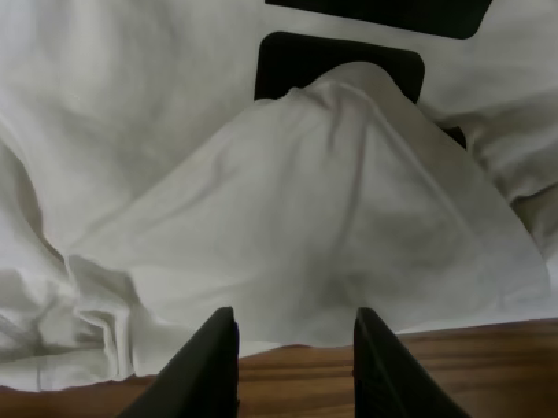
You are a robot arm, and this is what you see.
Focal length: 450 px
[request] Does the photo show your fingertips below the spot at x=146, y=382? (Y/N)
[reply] N
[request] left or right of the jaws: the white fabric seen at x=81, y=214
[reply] left
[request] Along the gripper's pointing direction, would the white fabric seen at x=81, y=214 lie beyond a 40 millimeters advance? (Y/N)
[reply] Y
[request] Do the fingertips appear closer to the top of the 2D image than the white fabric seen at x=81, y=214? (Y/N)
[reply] N
